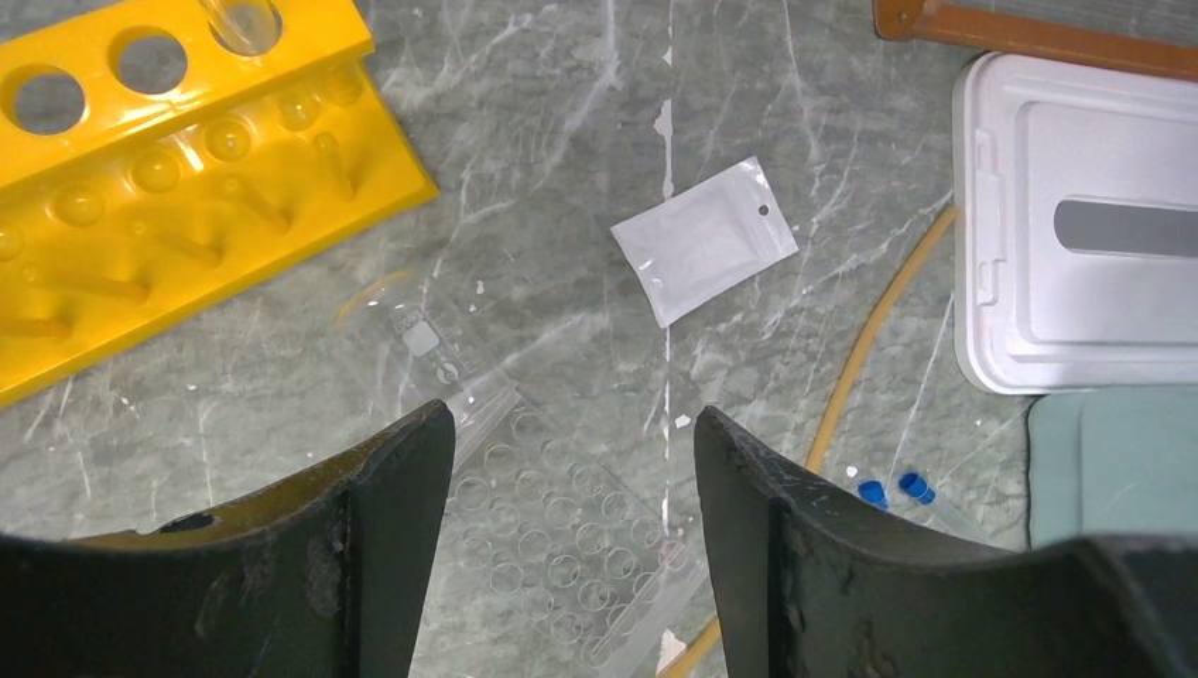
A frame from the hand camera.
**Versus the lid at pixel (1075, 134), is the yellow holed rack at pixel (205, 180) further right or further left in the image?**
left

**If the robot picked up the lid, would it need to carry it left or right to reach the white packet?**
left

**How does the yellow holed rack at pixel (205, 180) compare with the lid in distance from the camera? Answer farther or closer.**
closer

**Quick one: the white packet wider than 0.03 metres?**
yes

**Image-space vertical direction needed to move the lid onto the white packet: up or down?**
down

